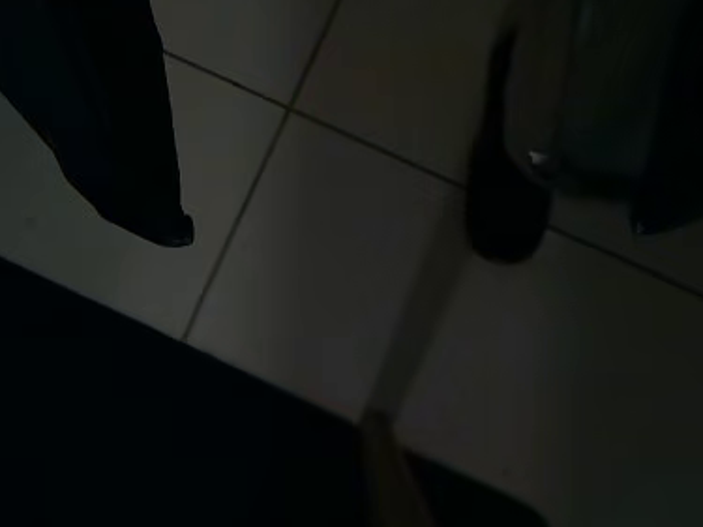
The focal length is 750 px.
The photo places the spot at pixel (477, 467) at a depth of 640 mm.
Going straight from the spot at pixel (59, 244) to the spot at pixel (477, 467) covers 433 mm.
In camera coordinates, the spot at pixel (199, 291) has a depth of 675 mm.
